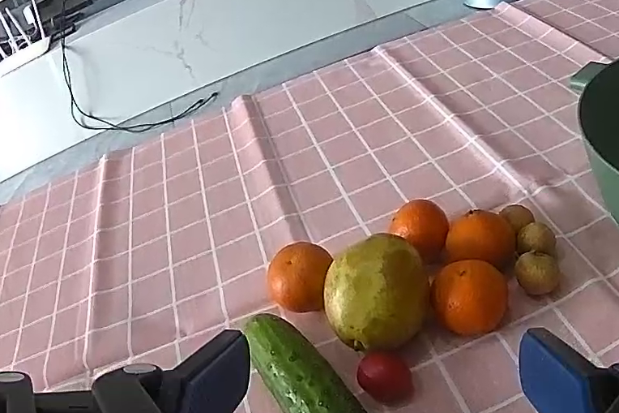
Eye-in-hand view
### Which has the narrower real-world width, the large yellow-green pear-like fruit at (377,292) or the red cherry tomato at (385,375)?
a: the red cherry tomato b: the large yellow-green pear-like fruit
a

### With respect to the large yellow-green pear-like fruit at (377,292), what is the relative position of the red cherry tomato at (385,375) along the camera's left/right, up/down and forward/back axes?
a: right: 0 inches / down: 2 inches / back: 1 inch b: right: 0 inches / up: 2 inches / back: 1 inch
a

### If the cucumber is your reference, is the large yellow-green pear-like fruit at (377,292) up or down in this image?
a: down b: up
b

